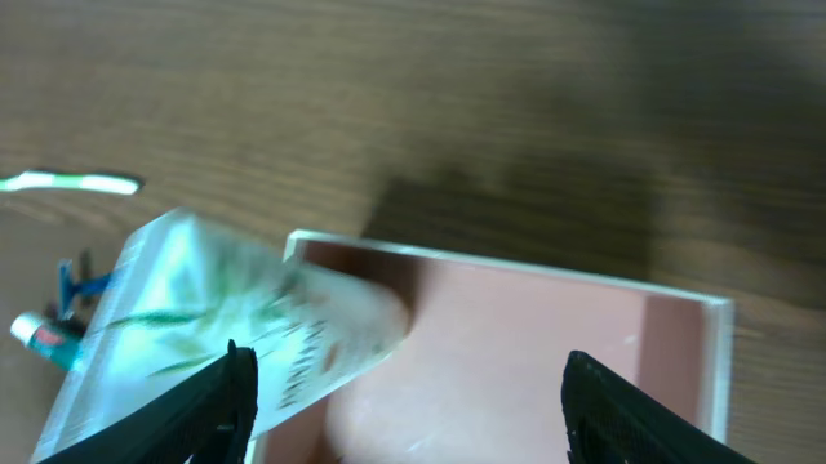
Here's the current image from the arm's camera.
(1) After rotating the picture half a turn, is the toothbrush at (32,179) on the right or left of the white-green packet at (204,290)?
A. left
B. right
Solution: B. right
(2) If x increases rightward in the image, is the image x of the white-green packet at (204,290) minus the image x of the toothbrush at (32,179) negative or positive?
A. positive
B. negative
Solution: A. positive
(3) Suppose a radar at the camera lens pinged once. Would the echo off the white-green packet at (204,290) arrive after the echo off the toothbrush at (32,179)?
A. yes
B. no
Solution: B. no
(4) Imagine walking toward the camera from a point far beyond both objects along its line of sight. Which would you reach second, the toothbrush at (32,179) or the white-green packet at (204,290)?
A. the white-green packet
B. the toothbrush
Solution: A. the white-green packet
